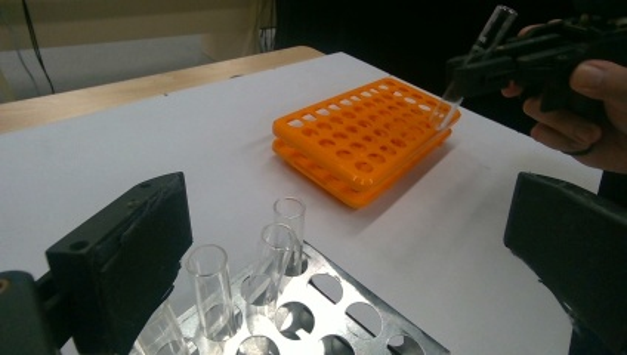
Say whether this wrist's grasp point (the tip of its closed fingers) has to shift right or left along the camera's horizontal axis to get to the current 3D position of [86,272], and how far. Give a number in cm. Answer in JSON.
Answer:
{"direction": "left", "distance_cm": 4.9}

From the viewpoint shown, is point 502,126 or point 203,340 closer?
point 203,340

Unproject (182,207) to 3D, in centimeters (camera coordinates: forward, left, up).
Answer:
(8.4, 3.4, -0.8)

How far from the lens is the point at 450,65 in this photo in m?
0.257

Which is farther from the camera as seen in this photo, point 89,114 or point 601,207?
point 89,114

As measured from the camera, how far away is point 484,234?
0.321 m

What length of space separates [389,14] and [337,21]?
0.897ft

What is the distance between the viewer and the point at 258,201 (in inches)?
11.96

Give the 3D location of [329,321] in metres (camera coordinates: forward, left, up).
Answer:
(0.149, -0.008, -0.068)

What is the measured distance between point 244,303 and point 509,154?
45.2cm

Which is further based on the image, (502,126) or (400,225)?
(502,126)

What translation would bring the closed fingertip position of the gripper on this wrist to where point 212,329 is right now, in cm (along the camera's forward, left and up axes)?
(2.2, 5.3, -5.8)

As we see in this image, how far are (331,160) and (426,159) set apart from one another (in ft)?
0.574

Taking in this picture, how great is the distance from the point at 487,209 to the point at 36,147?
1.541ft

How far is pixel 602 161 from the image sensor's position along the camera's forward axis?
278mm

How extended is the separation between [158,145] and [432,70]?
3.564 ft

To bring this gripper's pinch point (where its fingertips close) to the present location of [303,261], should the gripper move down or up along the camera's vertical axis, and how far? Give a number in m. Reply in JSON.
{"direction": "down", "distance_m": 0.039}

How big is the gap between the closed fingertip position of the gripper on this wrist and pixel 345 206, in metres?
0.209

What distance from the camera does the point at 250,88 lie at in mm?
484

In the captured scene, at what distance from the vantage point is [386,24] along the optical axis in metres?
1.251

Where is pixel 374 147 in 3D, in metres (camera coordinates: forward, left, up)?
(0.324, -0.064, 0.030)

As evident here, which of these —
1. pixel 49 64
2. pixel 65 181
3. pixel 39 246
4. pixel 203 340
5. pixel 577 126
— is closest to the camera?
pixel 203 340

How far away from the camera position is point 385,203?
1.092ft

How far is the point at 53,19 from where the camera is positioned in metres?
1.198

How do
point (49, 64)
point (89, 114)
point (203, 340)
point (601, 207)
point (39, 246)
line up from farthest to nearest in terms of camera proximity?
point (49, 64)
point (89, 114)
point (39, 246)
point (203, 340)
point (601, 207)

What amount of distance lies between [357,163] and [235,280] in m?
0.176

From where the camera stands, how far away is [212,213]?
28.4 centimetres
